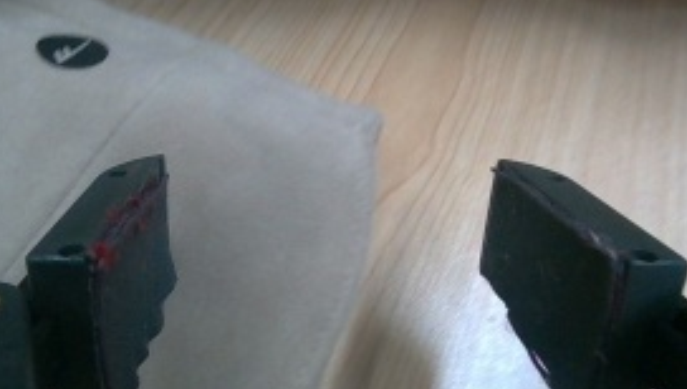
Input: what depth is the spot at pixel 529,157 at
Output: approx. 15.5 centimeters
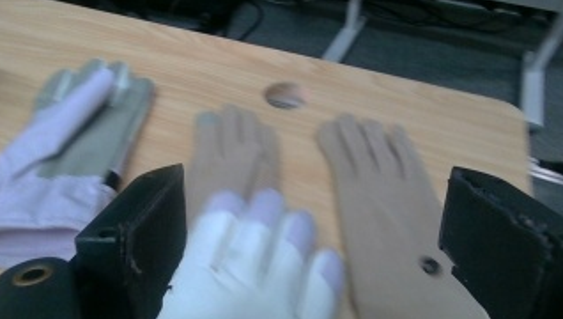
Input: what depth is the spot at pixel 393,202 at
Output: approx. 31.4 centimeters
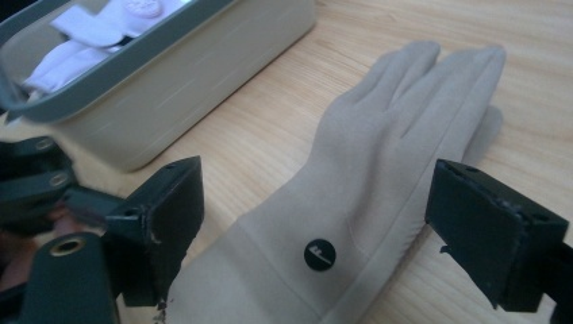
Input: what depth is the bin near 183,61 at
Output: approx. 21.4 centimeters
